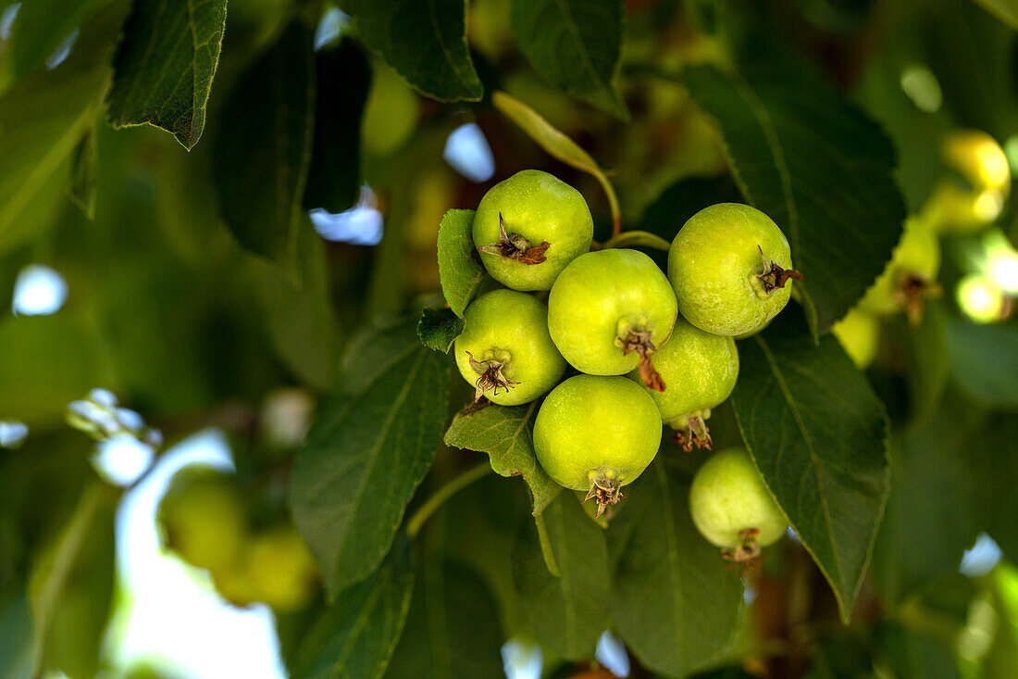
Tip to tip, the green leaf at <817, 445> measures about 7.5 centimeters.
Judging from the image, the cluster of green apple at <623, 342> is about 9.6 centimeters long.
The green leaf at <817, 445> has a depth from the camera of 28.6 centimeters.
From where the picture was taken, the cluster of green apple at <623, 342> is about 23.9 centimeters away.
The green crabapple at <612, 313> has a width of 3.1 centimeters.
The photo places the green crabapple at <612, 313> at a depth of 23.7 centimeters.
